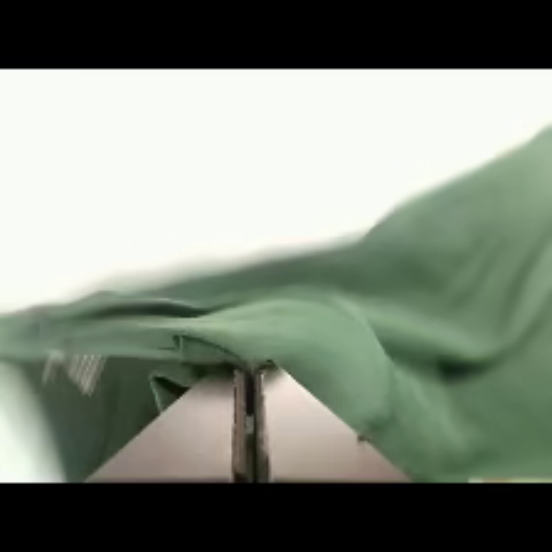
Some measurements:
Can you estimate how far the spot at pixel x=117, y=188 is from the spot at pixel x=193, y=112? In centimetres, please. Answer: around 9.2cm
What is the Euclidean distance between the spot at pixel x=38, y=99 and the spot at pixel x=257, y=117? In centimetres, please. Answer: around 17.8cm
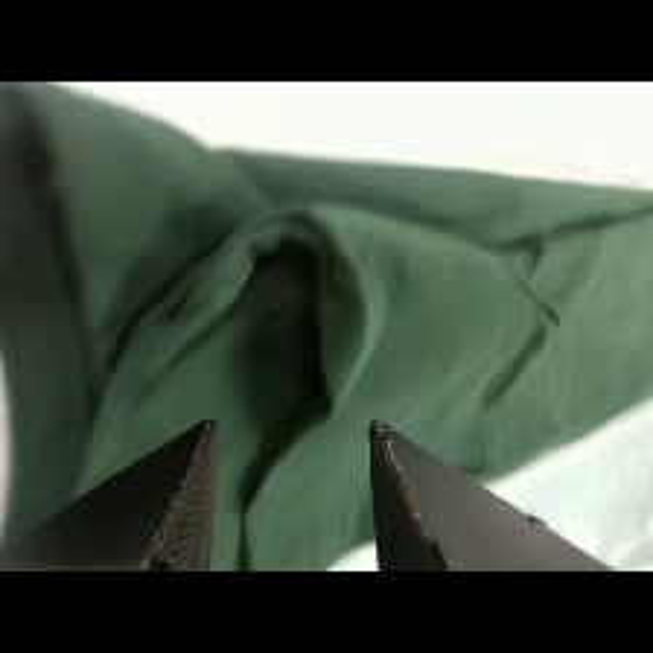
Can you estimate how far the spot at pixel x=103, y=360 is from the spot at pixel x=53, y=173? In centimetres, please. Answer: around 5.7cm
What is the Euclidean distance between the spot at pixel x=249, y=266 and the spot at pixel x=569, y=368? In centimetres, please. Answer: around 25.4cm
